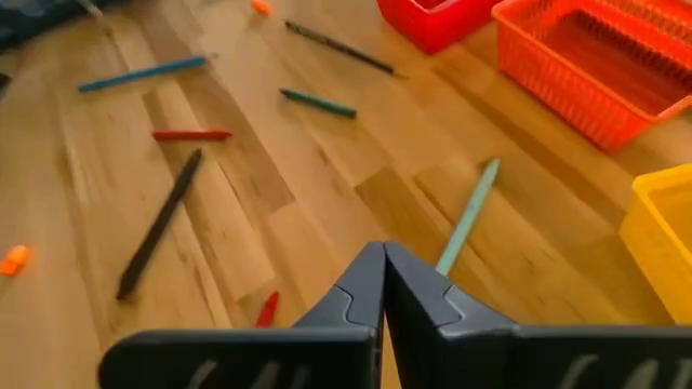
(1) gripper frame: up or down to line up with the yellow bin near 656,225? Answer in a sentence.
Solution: In the gripper's own frame, pointing straight at the yellow bin near 656,225 requires the gripper to move down.
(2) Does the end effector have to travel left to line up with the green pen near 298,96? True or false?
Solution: true
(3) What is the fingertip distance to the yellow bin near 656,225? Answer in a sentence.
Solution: The yellow bin near 656,225 lies roughly 19.3 cm from the fingertips.
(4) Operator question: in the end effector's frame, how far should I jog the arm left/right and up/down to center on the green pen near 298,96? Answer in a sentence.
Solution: To center the green pen near 298,96 on the tool axis, the gripper moves 6.5 cm left and 2.4 cm up.
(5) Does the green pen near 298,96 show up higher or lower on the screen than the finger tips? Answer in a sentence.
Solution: The green pen near 298,96 is higher in the image.
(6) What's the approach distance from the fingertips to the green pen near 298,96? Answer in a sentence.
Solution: In the pointing direction, the distance still to close between the jaws and the green pen near 298,96 is 26.6 cm.
